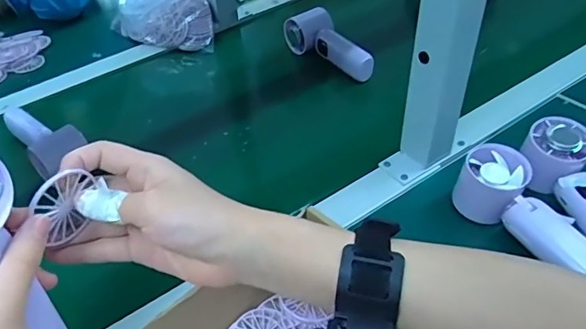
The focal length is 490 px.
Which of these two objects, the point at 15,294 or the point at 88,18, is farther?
the point at 88,18

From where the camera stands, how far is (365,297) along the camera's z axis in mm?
278

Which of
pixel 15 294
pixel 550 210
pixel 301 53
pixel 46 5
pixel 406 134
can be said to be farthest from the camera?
pixel 46 5

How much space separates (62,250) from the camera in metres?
0.306

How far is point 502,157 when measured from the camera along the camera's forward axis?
467mm

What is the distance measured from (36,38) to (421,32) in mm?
650

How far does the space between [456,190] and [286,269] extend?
0.241m

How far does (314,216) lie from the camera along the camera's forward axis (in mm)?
385

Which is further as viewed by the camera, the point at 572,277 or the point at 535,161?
the point at 535,161

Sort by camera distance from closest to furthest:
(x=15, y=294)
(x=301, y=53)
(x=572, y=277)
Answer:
1. (x=15, y=294)
2. (x=572, y=277)
3. (x=301, y=53)

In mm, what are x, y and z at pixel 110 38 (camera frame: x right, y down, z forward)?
(-308, -214, 794)

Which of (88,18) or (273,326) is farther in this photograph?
(88,18)

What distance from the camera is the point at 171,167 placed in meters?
0.310

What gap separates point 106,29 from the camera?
82.7 centimetres

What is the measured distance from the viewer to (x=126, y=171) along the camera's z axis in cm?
30.8

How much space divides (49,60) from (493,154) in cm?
66.7

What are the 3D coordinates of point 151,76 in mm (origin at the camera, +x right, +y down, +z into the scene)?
(-247, -153, 823)

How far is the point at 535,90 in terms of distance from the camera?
98.7cm

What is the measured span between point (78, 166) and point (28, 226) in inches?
1.96

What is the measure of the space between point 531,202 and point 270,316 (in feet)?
0.807

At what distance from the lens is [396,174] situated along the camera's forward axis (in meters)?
0.522

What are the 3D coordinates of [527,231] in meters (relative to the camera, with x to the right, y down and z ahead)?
(0.194, 0.056, 0.426)

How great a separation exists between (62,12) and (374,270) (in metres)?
0.771
